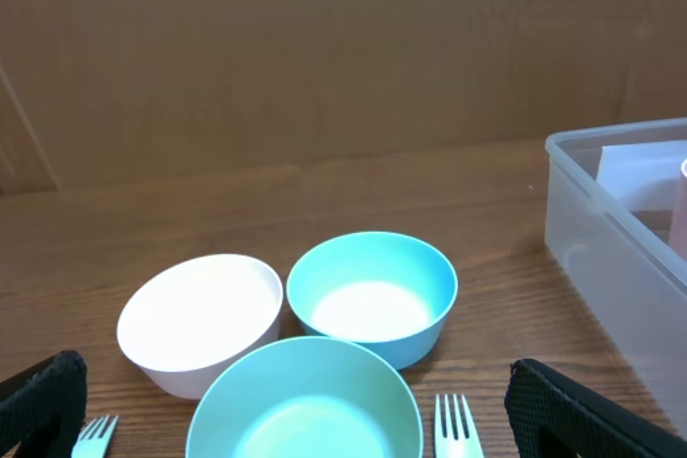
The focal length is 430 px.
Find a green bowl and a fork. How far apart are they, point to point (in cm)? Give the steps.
Green bowl: at (313, 399), depth ≈ 27.3 cm
Fork: at (450, 429), depth ≈ 24.6 cm
Offset in the image plane ≈ 7.9 cm
Depth offset = 27.3 − 24.6 = 2.7 cm
Total distance = √(offset in the image plane² + depth offset²) = √(7.9² + 2.7²) = 8.3 cm
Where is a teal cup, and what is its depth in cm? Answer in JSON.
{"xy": [373, 279], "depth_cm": 37.0}
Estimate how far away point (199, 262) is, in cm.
36.9
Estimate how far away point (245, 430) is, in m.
0.256
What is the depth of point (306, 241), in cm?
44.4
